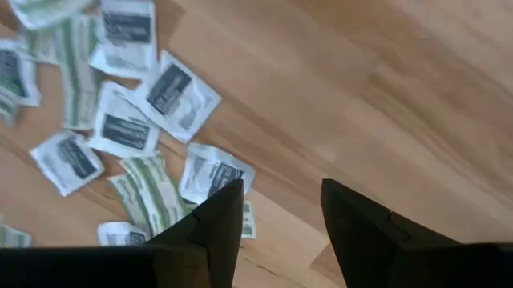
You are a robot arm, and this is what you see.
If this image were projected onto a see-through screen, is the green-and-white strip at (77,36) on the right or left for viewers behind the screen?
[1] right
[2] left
1
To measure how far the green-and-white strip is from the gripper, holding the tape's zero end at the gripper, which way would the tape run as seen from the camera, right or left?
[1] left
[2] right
1
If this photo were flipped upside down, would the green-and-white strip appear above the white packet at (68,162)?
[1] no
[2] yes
1
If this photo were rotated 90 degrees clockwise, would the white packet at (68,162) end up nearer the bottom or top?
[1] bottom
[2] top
2
